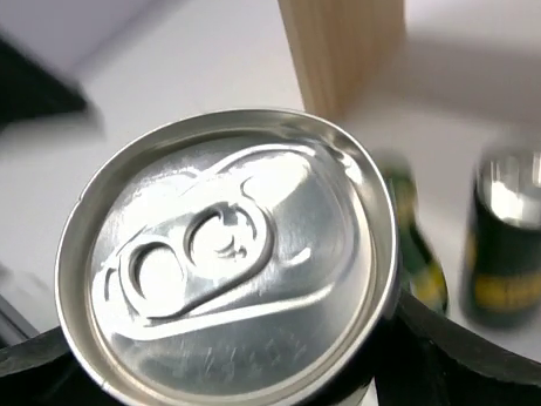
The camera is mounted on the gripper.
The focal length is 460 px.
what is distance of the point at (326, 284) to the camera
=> 3.3 in.
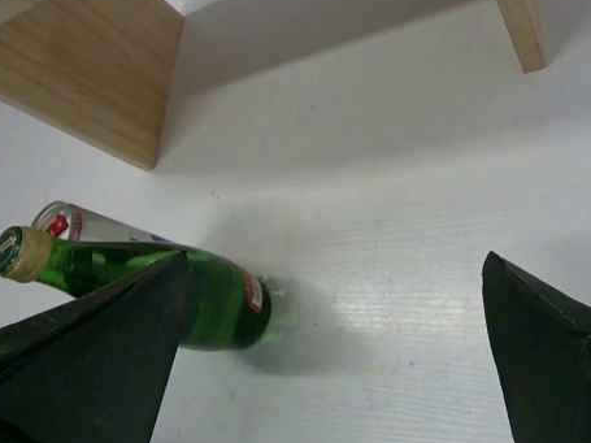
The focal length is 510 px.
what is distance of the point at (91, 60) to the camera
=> 19.5 in.
